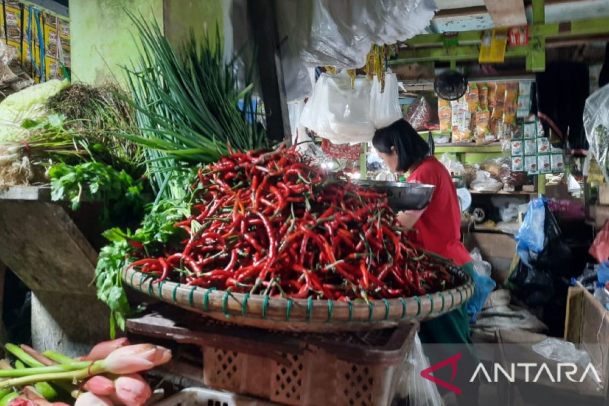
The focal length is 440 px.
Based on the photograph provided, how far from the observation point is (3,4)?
397cm

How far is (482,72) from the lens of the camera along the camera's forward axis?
5169mm

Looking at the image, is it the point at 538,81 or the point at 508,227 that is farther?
the point at 508,227

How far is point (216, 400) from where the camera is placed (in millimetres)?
1270

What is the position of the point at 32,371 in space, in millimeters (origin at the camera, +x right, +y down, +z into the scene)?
(-815, 506, 1325)

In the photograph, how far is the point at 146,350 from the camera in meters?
1.20

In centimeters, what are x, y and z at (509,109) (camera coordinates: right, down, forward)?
(291, -133, 629)

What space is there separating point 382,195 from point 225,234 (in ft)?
2.01

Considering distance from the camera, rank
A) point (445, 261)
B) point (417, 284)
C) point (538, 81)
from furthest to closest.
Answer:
point (538, 81) > point (445, 261) > point (417, 284)

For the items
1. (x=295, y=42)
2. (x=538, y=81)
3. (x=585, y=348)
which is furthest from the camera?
(x=538, y=81)

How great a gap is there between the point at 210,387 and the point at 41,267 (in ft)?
3.38

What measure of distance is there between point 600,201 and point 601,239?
41 centimetres

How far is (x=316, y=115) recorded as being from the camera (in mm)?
4185

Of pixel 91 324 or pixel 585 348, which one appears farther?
pixel 585 348

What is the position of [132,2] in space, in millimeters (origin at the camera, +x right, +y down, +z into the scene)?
(-855, -998, 2190)

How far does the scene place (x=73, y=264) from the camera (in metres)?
1.71

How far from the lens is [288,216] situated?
1.29 m

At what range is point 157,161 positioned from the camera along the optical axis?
1660mm

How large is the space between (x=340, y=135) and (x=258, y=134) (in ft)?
7.07

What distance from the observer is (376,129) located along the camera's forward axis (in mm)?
3976

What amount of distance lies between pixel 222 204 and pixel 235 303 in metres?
0.43

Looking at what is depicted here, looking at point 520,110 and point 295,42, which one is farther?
point 520,110

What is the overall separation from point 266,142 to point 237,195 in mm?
811
